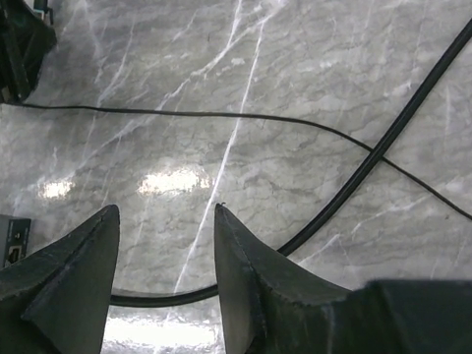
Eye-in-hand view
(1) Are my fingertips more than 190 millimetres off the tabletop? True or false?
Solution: False.
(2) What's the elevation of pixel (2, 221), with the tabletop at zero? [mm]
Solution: 25
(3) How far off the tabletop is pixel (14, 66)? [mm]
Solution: 68
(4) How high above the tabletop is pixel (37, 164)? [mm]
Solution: 0
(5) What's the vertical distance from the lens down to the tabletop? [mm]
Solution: 262
